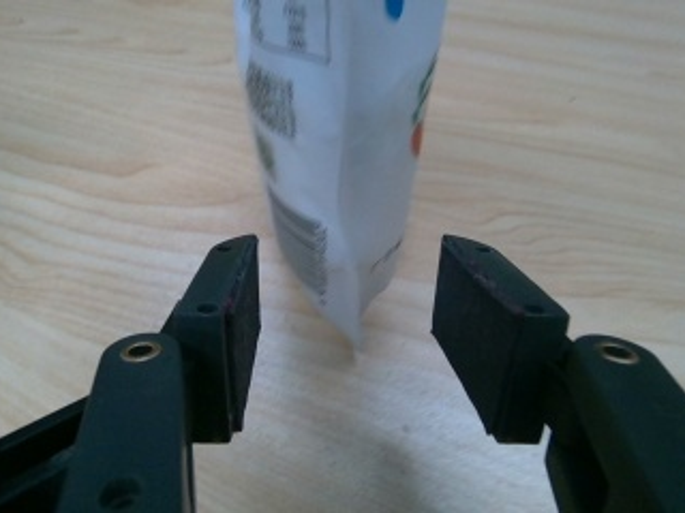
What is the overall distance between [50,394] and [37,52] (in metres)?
0.242

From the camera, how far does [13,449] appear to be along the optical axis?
0.060 meters

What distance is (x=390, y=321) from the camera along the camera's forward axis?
0.510ft

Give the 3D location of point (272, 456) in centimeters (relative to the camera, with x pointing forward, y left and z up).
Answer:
(12.8, 1.9, -5.5)

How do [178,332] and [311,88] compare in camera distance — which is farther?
[311,88]

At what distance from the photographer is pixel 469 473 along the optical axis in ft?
0.414

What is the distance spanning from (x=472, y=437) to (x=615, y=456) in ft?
0.267

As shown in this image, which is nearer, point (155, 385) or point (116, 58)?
point (155, 385)

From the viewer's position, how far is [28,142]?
8.56 inches

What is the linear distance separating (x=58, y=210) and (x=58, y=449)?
0.155 metres

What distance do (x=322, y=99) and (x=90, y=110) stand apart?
0.635 feet

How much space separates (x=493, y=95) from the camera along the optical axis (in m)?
0.241

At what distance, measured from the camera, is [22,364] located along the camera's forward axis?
0.470 ft

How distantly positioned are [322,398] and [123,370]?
0.083m

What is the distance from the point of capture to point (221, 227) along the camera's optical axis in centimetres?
18.2

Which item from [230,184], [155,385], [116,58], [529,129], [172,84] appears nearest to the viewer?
[155,385]

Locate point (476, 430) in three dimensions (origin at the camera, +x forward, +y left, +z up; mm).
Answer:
(134, -37, -49)

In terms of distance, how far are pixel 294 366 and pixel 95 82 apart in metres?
0.211

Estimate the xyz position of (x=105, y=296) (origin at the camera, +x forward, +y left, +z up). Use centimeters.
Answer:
(16.1, 8.5, -1.4)

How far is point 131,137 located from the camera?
0.219m

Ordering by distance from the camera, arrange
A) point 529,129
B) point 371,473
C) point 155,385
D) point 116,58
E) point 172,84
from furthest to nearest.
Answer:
point 116,58, point 172,84, point 529,129, point 371,473, point 155,385

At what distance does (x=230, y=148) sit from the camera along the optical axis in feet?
0.701
